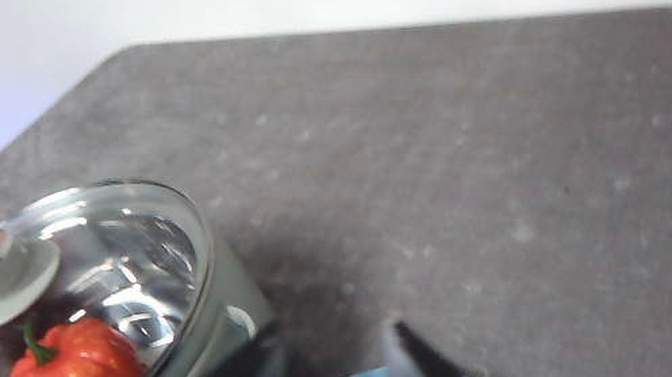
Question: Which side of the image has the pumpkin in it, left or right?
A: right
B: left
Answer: B

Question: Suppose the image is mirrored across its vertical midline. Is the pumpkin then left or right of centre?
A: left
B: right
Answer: B

